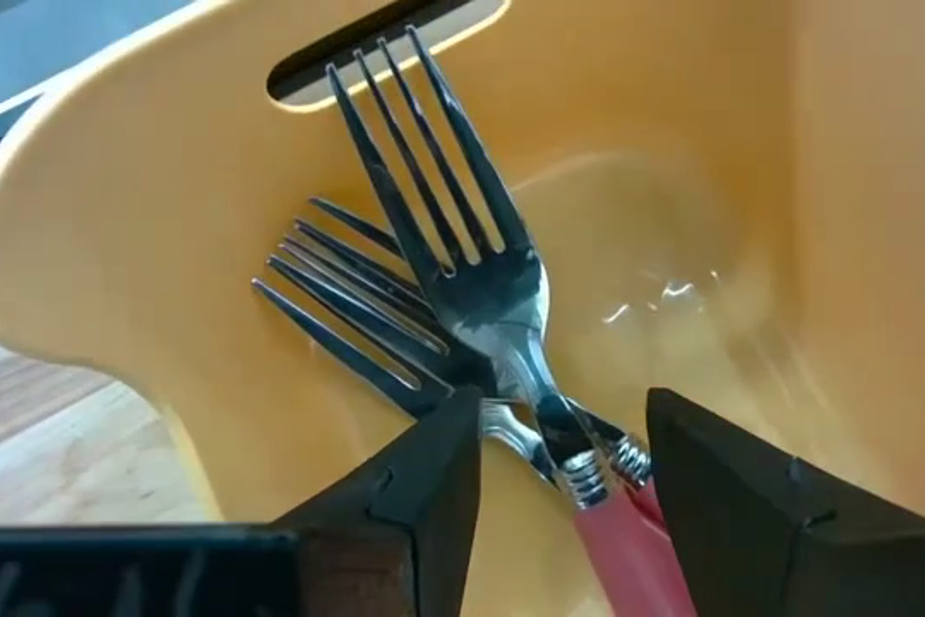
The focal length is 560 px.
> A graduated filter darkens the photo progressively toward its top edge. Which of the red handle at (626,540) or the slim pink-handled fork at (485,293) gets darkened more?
The slim pink-handled fork.
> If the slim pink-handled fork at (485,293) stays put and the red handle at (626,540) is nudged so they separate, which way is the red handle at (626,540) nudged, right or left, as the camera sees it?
Right.
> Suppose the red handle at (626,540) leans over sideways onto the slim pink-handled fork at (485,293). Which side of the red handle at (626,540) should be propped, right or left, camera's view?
Left.
